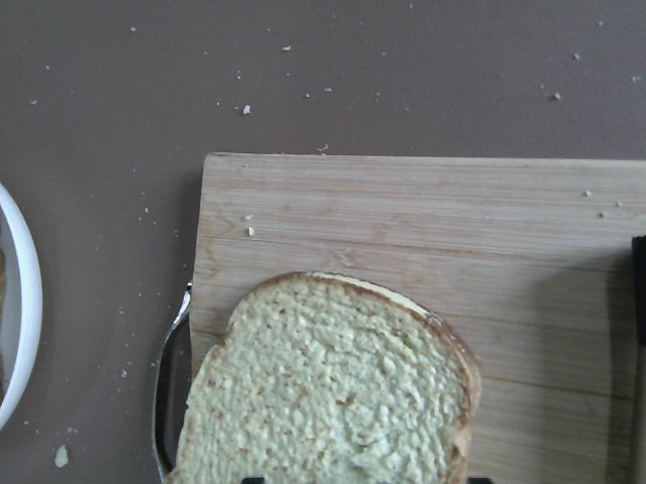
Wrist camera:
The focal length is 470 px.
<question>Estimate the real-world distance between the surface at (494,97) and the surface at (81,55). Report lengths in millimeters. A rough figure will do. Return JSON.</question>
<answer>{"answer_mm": 234}</answer>
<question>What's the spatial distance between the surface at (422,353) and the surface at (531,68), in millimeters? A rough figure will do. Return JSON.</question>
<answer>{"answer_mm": 131}</answer>
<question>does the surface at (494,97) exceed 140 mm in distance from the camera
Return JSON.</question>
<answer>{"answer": true}</answer>
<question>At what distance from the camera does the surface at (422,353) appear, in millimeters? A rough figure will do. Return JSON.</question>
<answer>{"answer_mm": 172}</answer>
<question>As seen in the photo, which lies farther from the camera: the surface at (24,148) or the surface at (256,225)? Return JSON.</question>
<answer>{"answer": "surface at (24,148)"}</answer>
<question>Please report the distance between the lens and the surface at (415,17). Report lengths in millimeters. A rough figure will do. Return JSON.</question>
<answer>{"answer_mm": 217}</answer>
